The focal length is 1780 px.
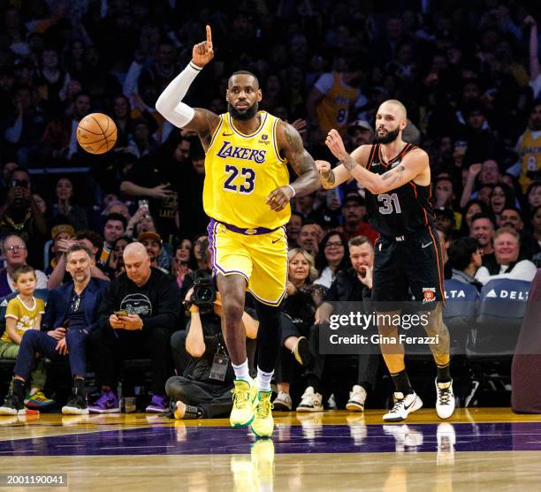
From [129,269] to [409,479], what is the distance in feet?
31.9

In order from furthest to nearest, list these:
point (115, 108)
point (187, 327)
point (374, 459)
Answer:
point (115, 108)
point (187, 327)
point (374, 459)

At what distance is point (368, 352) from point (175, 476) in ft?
26.0

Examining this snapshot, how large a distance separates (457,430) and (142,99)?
44.8ft

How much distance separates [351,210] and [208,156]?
705cm

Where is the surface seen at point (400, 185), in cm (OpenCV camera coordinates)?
(94, -43, 1282)

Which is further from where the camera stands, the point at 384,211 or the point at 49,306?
the point at 49,306

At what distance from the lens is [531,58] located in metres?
22.6

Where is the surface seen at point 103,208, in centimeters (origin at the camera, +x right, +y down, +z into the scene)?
(-198, -44, 2121)

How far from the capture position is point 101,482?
7.27 meters

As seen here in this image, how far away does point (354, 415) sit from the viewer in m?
14.2

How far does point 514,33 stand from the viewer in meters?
23.2

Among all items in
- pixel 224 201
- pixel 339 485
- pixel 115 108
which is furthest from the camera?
pixel 115 108

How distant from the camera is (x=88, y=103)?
23.1 metres

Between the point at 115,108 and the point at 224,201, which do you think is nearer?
the point at 224,201

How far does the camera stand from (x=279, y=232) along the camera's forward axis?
11367 mm

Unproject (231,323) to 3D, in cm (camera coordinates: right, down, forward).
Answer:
(-24, 47, 1077)

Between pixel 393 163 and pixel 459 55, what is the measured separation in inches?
400

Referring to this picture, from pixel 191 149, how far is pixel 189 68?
956cm

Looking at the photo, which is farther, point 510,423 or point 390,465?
point 510,423

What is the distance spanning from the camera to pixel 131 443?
10357 mm

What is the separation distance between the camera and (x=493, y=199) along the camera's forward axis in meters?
18.7

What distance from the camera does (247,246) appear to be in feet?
36.6
